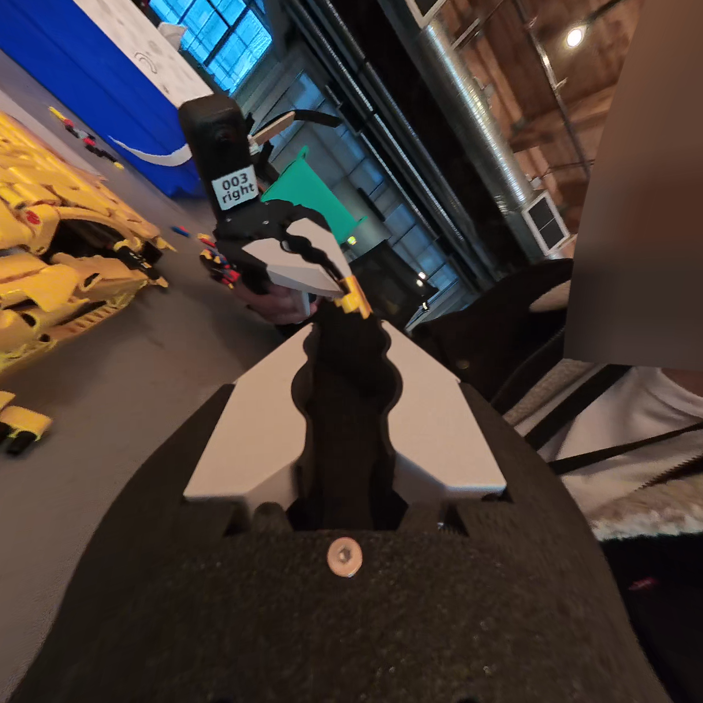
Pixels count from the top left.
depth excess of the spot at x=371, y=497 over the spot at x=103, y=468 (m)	0.116
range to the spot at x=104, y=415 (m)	0.149
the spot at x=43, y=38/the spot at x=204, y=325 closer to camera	spot at x=204, y=325
